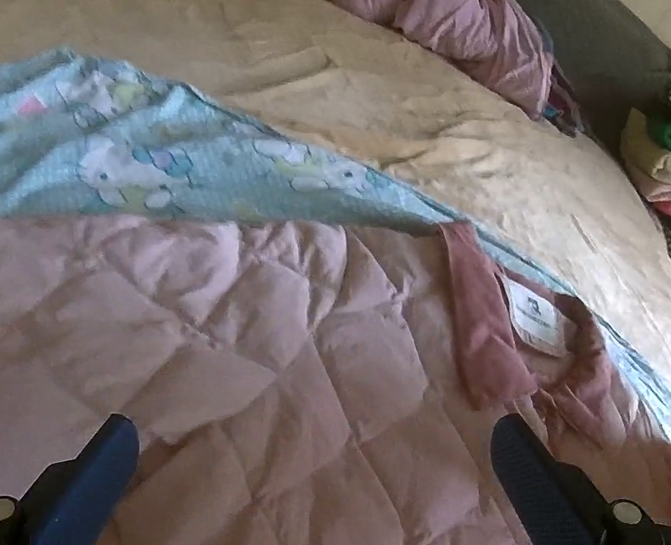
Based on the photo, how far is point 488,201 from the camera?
1.917ft

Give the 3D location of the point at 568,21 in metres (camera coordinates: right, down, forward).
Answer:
(0.971, -1.049, 1.385)

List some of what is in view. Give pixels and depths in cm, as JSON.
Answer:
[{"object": "cream bed", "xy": [313, 44], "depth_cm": 73.5}, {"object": "blue printed blanket", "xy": [88, 163], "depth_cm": 31.4}, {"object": "pink quilted jacket", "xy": [243, 417], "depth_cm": 20.1}]

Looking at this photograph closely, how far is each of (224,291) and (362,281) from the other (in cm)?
10.0

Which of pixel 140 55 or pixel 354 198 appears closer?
pixel 354 198

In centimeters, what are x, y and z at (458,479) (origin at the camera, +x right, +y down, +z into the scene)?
(7.7, 12.5, 23.6)

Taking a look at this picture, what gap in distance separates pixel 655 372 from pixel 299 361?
609 mm

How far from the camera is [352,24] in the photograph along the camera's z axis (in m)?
0.951

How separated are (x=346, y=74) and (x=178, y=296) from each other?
0.584 meters

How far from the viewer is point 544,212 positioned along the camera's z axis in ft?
2.216

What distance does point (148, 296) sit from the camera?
0.217 metres

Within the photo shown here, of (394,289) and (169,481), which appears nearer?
(169,481)

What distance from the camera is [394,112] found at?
2.135 ft

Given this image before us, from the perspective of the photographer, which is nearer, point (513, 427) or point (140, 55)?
point (513, 427)

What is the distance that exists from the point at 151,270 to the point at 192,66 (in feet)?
1.308

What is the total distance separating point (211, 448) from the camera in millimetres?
184

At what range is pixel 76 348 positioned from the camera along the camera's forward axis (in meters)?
0.176

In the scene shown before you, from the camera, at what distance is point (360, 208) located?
39.9 centimetres
